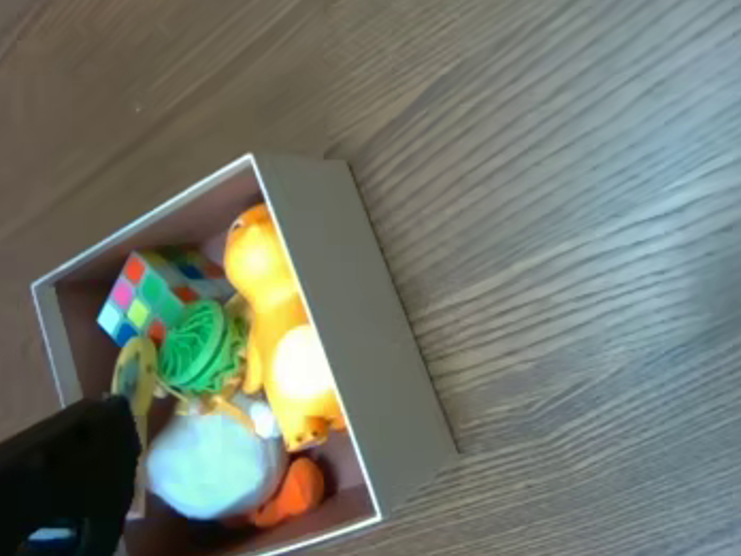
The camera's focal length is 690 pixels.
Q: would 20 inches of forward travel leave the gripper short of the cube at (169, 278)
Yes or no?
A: no
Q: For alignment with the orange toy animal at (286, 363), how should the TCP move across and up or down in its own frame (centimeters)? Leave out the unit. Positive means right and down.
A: -9.1, 17.0
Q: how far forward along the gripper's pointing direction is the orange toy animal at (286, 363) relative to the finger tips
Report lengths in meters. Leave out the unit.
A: 0.223
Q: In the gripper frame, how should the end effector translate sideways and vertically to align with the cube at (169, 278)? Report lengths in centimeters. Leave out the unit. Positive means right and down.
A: -18.0, 16.2
